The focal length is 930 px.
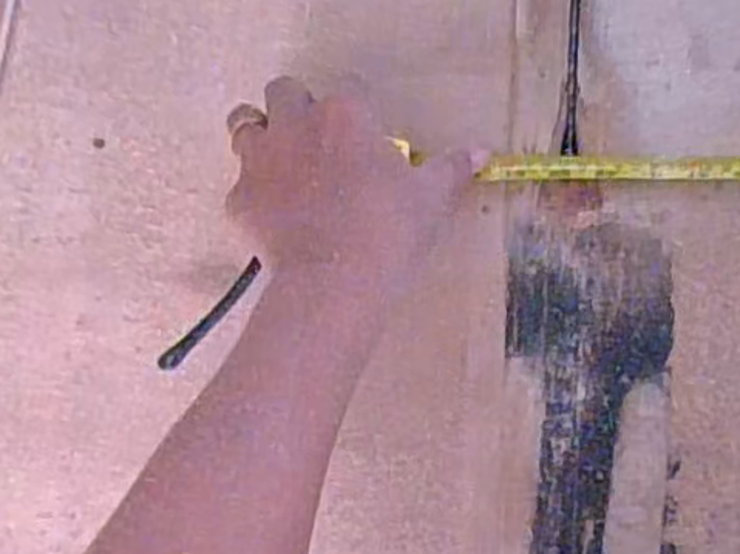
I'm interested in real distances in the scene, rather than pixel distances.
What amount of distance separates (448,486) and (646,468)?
110mm

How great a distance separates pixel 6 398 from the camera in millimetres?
571

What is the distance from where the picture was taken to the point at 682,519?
1.565ft

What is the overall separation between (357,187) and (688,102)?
0.619 feet

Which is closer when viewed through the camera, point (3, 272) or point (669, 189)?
point (669, 189)

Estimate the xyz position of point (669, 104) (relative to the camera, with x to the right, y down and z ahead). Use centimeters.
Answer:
(16.8, -9.7, 51.0)

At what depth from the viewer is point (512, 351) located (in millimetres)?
513

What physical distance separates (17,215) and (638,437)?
37.7 centimetres

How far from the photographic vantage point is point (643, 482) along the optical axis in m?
0.485

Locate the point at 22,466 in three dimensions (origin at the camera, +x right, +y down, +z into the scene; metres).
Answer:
(-0.195, 0.111, 0.564)

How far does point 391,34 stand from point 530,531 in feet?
0.948

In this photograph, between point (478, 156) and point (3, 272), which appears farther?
point (3, 272)

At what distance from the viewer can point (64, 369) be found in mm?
566

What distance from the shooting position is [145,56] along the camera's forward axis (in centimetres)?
58.2

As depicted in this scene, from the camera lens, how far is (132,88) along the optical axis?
1.909 ft

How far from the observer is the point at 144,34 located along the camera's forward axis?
1.916 feet

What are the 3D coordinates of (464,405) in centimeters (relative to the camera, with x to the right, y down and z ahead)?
(5.3, 7.2, 51.3)

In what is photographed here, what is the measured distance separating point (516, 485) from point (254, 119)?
23.7 cm

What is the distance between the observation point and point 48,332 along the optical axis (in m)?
0.570

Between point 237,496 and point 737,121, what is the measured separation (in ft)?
1.124
